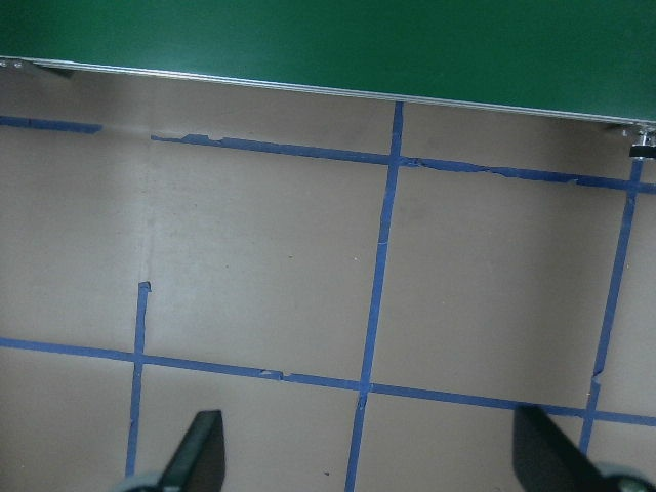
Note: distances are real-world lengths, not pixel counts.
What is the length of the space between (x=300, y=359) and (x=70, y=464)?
296 millimetres

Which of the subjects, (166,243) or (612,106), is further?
(166,243)

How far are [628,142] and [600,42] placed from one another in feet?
0.403

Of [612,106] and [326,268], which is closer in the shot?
[612,106]

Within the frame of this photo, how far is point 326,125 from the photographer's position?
0.480 m

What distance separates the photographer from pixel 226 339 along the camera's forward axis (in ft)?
1.679

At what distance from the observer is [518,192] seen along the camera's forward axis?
0.477 meters

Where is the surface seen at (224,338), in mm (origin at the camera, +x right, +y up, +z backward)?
(-116, -101, -512)

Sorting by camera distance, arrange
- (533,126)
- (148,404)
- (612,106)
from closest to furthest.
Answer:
(612,106)
(533,126)
(148,404)

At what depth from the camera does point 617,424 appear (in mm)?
500

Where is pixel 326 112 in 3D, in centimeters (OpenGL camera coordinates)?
(-0.6, 13.4, -47.8)

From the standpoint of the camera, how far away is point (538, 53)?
0.393 m

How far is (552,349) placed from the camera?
494mm

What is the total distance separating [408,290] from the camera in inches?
19.48

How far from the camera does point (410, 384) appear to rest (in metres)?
0.507

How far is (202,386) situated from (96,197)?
0.233 m

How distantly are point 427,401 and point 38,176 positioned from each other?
18.85 inches

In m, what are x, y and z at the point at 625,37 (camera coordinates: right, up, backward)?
(0.242, 0.172, -0.389)

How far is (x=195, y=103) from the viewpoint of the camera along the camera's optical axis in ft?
1.587

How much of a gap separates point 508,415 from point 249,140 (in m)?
0.398

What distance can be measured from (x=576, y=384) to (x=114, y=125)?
1.817ft

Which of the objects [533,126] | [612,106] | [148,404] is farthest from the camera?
[148,404]
